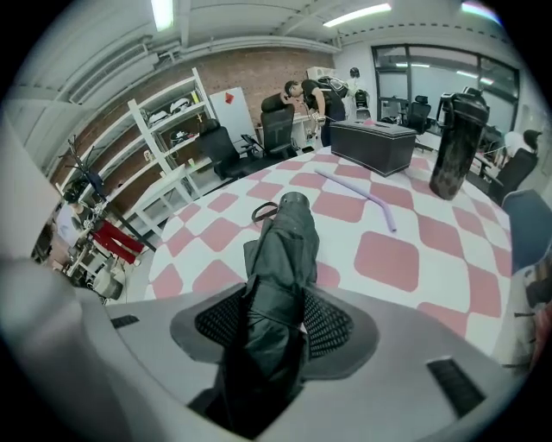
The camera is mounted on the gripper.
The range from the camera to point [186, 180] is 224.1cm.
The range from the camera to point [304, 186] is 27.8cm.
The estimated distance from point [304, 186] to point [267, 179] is 11.5cm.
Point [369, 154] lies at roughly 24.1cm from the camera.
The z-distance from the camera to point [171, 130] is 177.0cm.
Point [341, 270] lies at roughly 13.9cm from the camera.
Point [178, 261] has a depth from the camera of 21.2cm.
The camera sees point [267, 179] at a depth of 34.6cm.
